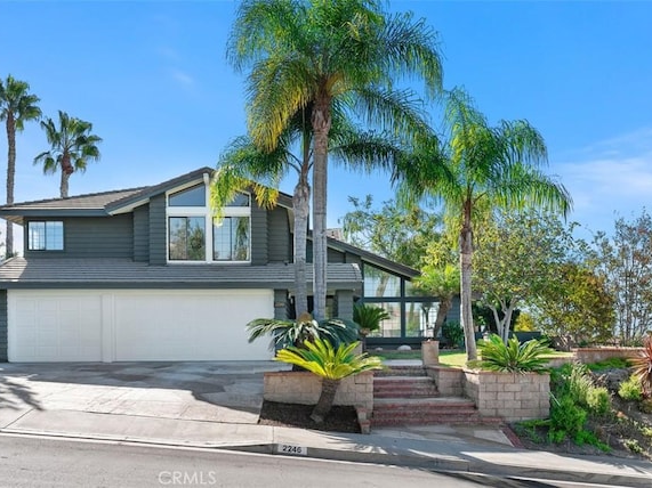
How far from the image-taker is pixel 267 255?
1910 centimetres

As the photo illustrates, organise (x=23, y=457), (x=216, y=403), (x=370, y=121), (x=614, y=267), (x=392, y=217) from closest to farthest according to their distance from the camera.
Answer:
(x=23, y=457), (x=216, y=403), (x=370, y=121), (x=614, y=267), (x=392, y=217)

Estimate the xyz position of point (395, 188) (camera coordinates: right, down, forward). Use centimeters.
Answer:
(170, -136, 1392)

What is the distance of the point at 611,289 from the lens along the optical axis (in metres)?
16.8

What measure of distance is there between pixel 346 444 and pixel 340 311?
892 cm

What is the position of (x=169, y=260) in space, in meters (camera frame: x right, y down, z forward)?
(-5.13, 0.54, 18.56)

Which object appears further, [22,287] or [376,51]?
[22,287]

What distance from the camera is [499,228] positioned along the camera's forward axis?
58.6 ft

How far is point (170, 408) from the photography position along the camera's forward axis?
10.8 meters

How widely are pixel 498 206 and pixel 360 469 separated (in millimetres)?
8466

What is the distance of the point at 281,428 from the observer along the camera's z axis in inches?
402

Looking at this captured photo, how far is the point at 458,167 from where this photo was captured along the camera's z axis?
13527 mm

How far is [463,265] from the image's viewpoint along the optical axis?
44.7 ft

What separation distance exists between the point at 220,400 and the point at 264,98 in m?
6.34

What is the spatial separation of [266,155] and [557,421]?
28.4 feet

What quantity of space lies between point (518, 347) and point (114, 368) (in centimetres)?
1067

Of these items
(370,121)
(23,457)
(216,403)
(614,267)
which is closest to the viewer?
(23,457)

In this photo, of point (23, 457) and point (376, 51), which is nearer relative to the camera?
point (23, 457)

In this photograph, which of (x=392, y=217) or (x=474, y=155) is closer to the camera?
(x=474, y=155)

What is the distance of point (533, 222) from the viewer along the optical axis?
1765cm

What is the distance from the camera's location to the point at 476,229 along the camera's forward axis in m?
17.8

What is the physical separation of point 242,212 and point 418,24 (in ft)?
28.3

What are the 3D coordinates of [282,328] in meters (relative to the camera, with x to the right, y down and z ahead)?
(-0.91, 1.79, 11.94)
